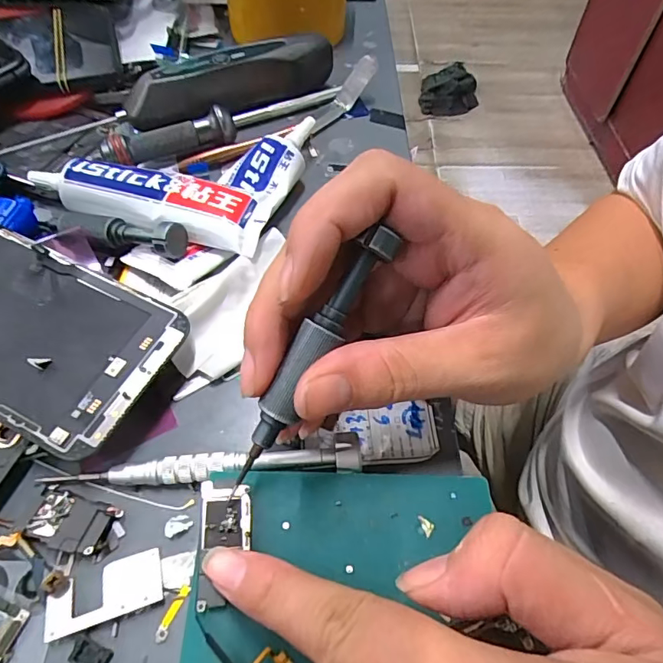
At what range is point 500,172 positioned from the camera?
1433mm

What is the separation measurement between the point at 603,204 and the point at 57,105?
395 mm

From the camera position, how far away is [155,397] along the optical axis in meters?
0.217

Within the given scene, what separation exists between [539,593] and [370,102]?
32.1cm

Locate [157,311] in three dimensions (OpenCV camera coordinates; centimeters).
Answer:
(-7.8, -0.9, 21.7)

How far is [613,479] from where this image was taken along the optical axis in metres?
0.311

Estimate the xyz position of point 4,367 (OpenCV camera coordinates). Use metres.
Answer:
(-0.137, 0.015, 0.201)

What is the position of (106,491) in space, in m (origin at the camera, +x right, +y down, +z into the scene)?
(-0.091, 0.064, 0.195)

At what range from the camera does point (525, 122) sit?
1587mm

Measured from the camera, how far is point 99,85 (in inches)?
12.77

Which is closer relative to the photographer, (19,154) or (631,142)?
(19,154)

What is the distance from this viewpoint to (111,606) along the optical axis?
0.555 feet

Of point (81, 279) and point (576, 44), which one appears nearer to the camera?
point (81, 279)

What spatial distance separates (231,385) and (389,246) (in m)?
0.108

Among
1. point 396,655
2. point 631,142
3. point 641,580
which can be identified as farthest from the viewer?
point 631,142

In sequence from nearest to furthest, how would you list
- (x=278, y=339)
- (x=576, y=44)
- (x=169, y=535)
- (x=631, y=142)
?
(x=278, y=339) → (x=169, y=535) → (x=631, y=142) → (x=576, y=44)

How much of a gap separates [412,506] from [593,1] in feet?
5.880

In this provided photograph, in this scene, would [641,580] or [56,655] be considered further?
[641,580]

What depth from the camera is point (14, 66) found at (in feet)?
0.984

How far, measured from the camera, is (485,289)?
0.549 ft

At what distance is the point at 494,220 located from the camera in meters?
0.166

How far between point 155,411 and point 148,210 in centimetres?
10.7

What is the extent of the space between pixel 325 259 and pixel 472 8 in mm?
2318
